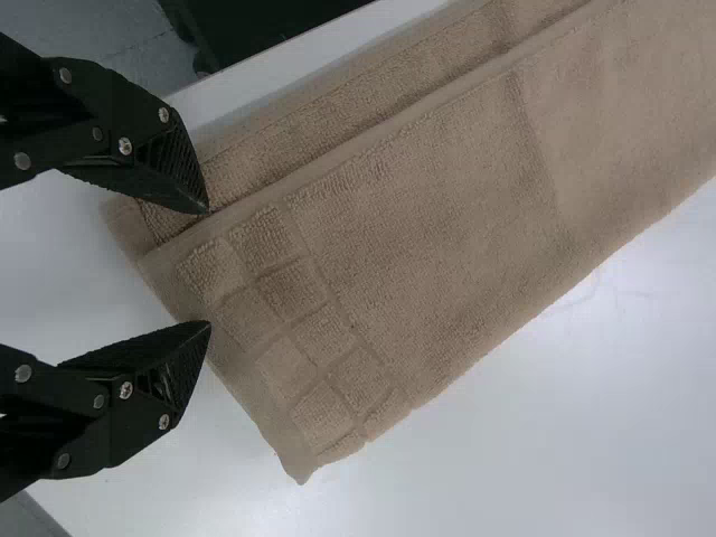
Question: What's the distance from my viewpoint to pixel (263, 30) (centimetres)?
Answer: 62.7

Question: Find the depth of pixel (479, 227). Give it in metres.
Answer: 0.246

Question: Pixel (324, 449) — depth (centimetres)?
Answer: 22.6

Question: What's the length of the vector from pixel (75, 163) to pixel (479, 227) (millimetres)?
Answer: 191

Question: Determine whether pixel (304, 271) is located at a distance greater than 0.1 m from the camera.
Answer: yes

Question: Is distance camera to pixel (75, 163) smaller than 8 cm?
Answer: no

